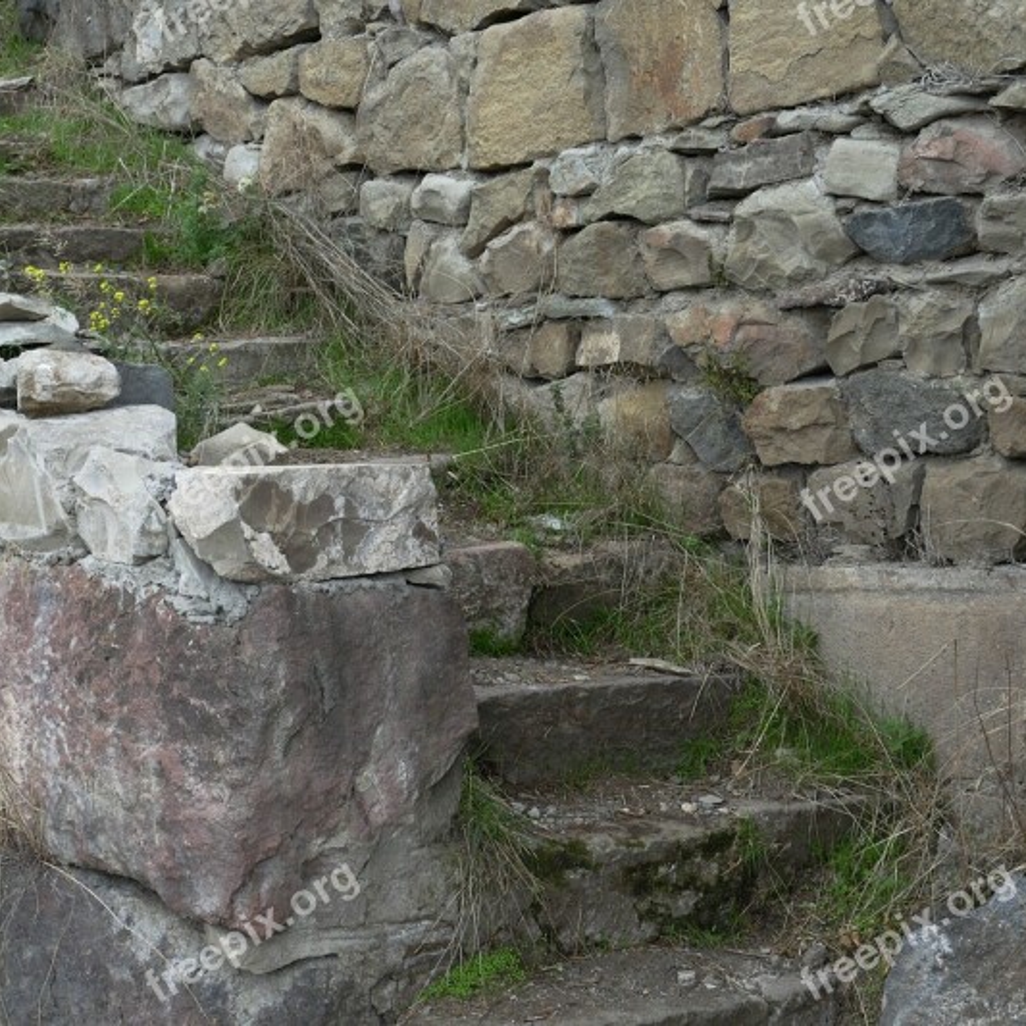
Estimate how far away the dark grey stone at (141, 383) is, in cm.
352.3
